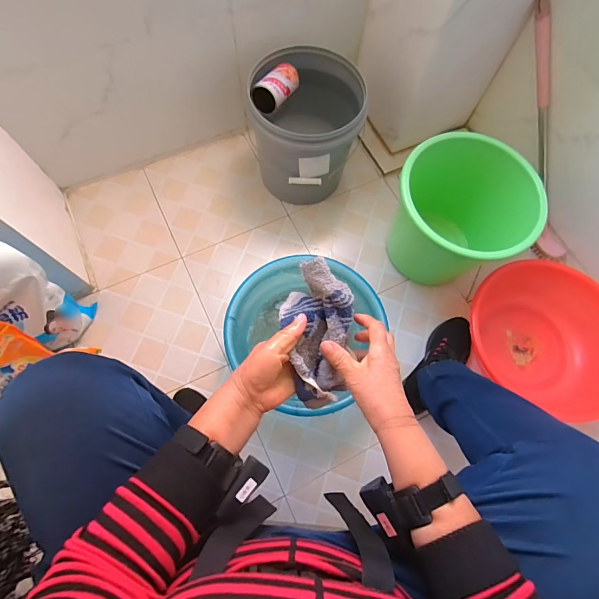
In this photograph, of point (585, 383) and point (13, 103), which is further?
point (585, 383)

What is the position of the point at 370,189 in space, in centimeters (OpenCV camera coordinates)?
(19.3, -29.9, 97.5)

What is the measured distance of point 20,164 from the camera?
0.735 metres

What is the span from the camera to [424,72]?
31.04 inches

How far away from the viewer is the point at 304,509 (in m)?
0.724

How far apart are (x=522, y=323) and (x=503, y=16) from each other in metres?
0.660

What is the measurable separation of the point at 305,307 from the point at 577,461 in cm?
34.9

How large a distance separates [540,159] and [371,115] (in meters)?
0.431

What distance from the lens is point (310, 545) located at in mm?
350

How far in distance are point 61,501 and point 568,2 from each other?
110.0 cm

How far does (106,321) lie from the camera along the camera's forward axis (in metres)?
0.837

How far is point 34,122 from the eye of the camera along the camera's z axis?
739 mm

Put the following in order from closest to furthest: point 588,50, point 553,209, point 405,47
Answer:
point 588,50
point 405,47
point 553,209

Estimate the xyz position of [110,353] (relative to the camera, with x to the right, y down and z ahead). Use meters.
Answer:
(-0.428, 0.123, 0.810)

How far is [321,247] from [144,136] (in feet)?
1.713

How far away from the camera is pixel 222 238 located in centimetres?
92.2

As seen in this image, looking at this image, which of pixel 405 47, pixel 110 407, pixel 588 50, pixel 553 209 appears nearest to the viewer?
pixel 110 407

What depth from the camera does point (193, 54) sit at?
771mm

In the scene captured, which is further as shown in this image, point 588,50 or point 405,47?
point 405,47

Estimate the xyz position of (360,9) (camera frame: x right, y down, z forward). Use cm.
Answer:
(15.1, -71.2, 87.8)

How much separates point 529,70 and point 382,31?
1.091 ft

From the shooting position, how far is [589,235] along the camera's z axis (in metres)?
0.832

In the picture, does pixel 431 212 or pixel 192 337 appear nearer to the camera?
pixel 192 337
